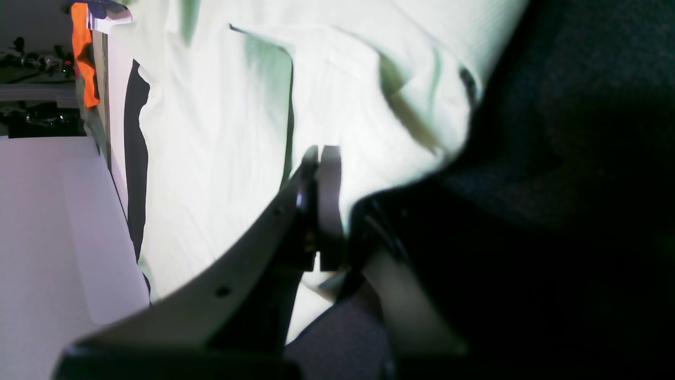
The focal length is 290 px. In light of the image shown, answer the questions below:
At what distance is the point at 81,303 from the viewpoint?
56.6cm

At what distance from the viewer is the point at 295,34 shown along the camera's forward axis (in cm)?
14.3

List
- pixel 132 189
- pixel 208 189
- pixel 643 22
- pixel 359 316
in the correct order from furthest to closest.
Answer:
pixel 132 189, pixel 208 189, pixel 359 316, pixel 643 22

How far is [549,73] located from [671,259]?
0.187 feet

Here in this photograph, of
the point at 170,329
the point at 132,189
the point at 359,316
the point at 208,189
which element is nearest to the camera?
the point at 170,329

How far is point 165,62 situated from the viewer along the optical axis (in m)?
0.295

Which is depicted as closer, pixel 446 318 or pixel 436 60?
pixel 446 318

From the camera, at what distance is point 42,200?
2.119ft

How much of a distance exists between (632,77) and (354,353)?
158 millimetres

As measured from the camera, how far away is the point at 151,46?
1.080ft

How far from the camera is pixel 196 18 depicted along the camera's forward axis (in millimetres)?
239

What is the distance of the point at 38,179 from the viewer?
2.192 ft

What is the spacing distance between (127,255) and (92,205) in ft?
0.524

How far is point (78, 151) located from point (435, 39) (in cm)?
94.8

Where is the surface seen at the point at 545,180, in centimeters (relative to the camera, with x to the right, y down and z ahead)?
(6.3, -0.3, 8.7)

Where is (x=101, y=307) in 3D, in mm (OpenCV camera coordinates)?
(-472, 233, 571)

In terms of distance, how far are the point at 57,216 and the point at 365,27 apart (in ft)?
2.739

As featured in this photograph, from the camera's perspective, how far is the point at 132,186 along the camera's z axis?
554 mm

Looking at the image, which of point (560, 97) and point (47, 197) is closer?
point (560, 97)

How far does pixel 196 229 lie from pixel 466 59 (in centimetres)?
30.9

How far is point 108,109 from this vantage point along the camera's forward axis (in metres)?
0.615

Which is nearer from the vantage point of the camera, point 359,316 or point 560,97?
point 560,97

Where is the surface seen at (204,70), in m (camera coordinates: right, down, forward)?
(-0.114, -0.102, 0.246)
